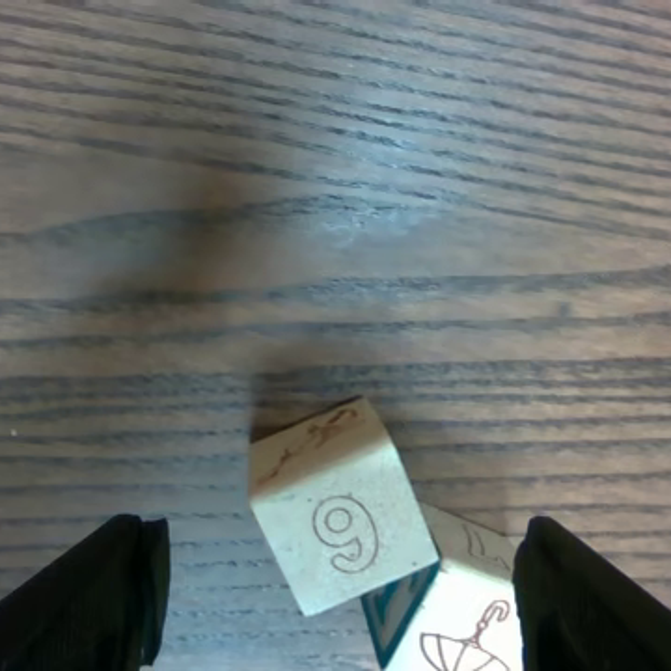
Centring the white cube at (444,627) horizontally in the photo means moving it to the left.
Moving the gripped cube at (332,502) over to the white cube at (444,627) requires a horizontal shift in the frame to the right.
Considering only the image's vertical axis, the way the gripped cube at (332,502) lies from the white cube at (444,627) is up.
